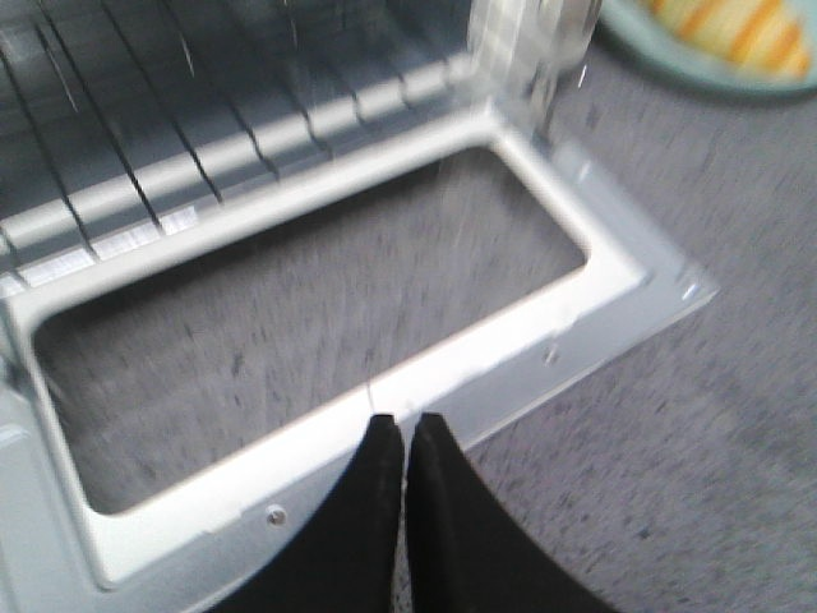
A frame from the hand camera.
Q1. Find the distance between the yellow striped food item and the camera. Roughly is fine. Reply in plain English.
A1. About 402 mm from the camera.

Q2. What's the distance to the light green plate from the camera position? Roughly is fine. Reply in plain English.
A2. Looks like 424 mm.

